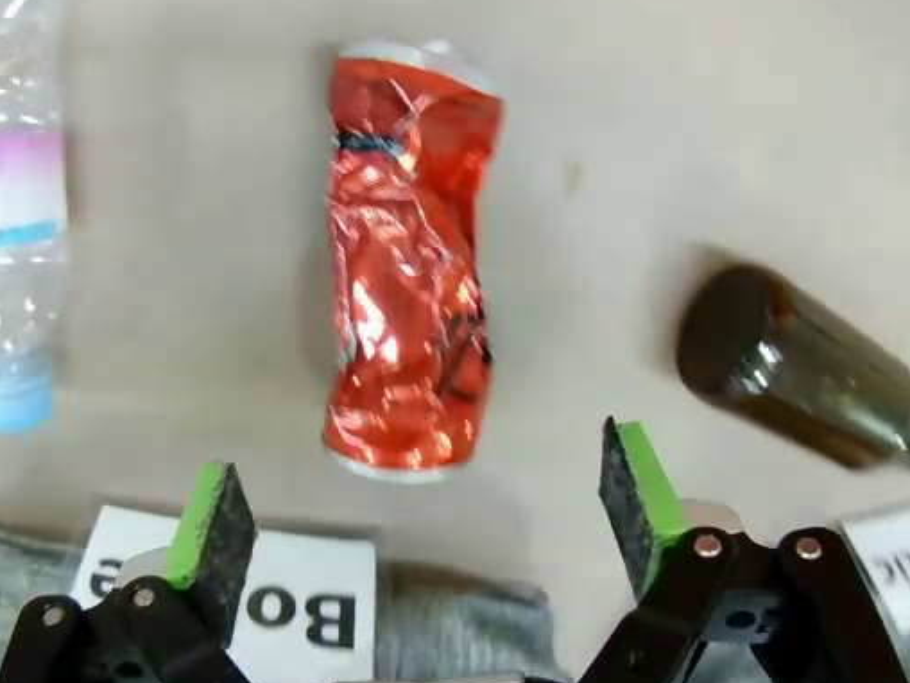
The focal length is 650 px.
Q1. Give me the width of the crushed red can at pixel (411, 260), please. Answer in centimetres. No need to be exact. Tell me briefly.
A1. For the crushed red can at pixel (411, 260), the width is 4 cm.

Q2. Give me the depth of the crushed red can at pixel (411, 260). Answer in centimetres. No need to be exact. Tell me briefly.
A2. The crushed red can at pixel (411, 260) lies at roughly 19 cm from the camera.

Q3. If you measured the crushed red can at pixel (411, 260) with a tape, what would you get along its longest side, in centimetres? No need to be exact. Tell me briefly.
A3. The actual length of the crushed red can at pixel (411, 260) is close to 12 cm.

